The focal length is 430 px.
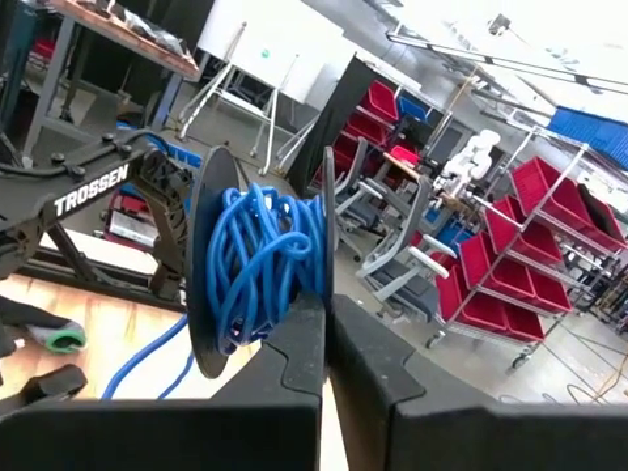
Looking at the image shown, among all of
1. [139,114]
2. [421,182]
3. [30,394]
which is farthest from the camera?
[139,114]

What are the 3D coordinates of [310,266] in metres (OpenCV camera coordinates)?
(-0.001, 0.008, 0.114)

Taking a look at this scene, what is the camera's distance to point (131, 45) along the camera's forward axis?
2075 mm

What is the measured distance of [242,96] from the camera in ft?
16.98

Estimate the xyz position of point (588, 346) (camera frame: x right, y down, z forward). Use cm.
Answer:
(331.0, 134.1, 531.7)

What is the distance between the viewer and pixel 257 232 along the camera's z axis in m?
0.12

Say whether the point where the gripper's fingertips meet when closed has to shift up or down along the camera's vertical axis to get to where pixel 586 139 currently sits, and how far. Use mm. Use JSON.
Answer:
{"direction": "up", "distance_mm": 640}

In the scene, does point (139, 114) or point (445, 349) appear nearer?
point (139, 114)

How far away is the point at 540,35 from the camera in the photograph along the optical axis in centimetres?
469.9

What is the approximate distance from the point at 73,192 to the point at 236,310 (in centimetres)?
31.5

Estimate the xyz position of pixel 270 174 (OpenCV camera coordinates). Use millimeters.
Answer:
(-535, -730, 5073)

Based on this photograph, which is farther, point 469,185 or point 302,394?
point 469,185

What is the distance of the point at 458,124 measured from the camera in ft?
17.98

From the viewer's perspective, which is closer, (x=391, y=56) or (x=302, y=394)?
(x=302, y=394)

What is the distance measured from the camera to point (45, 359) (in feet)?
1.84

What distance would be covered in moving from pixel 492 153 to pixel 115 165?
366.2 centimetres

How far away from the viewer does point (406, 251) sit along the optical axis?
249.0cm

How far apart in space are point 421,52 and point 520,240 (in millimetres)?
3399

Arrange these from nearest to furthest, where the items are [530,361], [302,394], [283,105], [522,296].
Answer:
[302,394]
[522,296]
[530,361]
[283,105]

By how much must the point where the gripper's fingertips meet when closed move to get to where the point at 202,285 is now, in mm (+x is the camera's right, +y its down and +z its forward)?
(-35, -5, 7)

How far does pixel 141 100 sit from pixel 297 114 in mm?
2568

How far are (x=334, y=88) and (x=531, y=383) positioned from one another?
3.66 meters

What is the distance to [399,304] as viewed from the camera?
2499mm

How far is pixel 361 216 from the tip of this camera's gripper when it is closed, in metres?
3.91

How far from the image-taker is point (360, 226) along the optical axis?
4141mm

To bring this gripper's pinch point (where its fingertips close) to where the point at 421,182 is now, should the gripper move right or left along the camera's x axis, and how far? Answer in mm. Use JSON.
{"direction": "right", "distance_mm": 628}

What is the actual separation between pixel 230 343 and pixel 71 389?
0.826 ft
